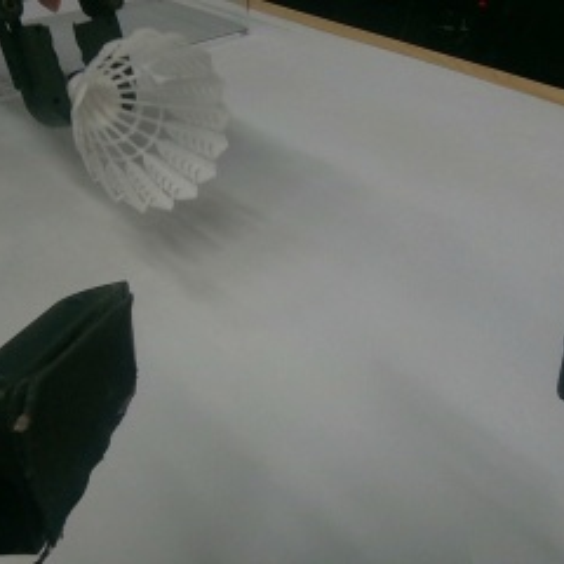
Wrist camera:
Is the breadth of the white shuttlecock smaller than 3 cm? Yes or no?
No
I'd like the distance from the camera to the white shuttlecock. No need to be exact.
20 cm
